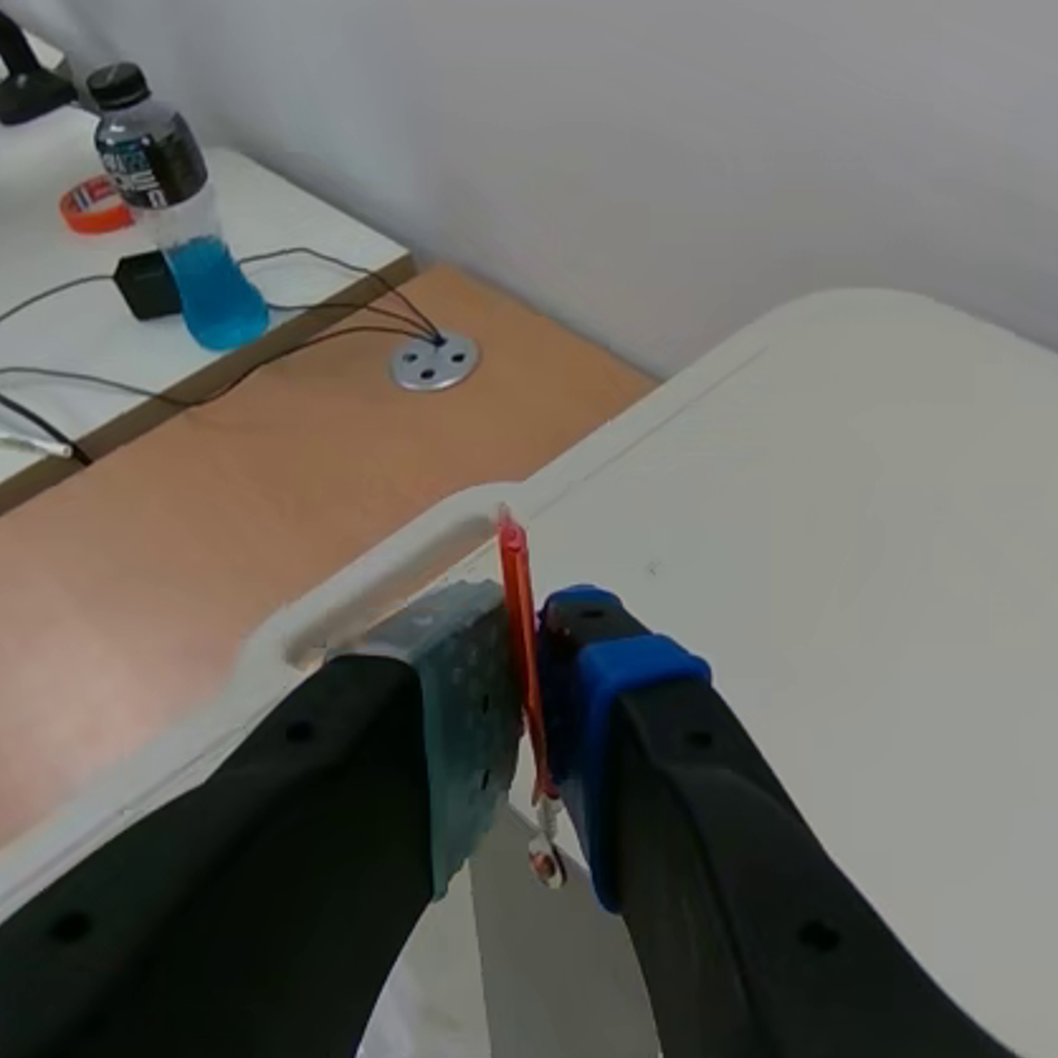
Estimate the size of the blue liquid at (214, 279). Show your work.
Physical span ≈ 8.9 cm
Endpoints: (201, 240), (236, 345)
Span in the image = √((236 - 201)² + (345 - 240)²) = 111 px
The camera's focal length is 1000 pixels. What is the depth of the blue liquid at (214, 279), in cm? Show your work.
Distance = focal length · physical span / span in the image = 1000 · 8.9 / 111 = 80.2 cm
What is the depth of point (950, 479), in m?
0.398
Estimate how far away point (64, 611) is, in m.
0.692
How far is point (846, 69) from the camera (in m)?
0.501
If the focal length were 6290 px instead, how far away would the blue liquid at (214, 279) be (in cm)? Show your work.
Distance = focal length · physical span / span in the image = 6290 · 8.9 / 111 = 504.3 cm
